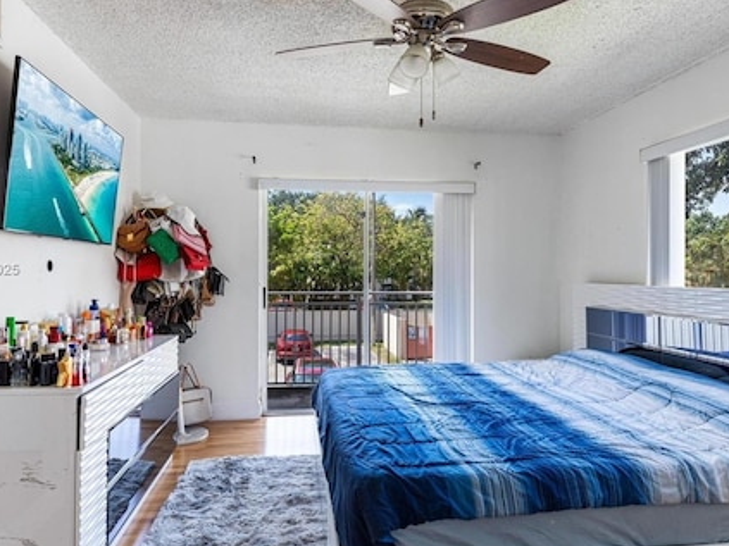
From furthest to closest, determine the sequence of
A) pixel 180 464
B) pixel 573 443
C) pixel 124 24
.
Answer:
pixel 180 464 > pixel 124 24 > pixel 573 443

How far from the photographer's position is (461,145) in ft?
14.3

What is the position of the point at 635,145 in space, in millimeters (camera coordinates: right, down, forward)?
(1915, -909, 3457)

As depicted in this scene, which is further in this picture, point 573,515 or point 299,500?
point 299,500

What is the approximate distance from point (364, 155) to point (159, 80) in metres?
1.75

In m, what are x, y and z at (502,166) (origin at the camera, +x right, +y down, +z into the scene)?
(1.25, -0.98, 4.42)

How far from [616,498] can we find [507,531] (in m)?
0.38

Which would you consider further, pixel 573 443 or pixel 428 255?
pixel 428 255

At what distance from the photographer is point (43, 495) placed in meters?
1.72

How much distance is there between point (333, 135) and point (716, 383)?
10.4 feet

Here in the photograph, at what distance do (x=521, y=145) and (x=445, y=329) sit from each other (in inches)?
72.3

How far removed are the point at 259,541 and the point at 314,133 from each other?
3.13 meters

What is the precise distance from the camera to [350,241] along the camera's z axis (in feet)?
15.1

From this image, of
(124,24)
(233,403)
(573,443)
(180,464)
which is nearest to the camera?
(573,443)

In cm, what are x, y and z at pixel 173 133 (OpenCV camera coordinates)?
(-162, -118, 397)

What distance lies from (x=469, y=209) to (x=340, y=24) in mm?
2375

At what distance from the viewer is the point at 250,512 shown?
2429mm

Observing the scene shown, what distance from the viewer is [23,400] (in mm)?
1716

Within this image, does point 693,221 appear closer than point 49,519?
No

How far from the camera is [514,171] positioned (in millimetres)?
4440

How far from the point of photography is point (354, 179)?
417 cm

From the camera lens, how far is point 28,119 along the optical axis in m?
2.02

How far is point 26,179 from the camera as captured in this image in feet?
6.71
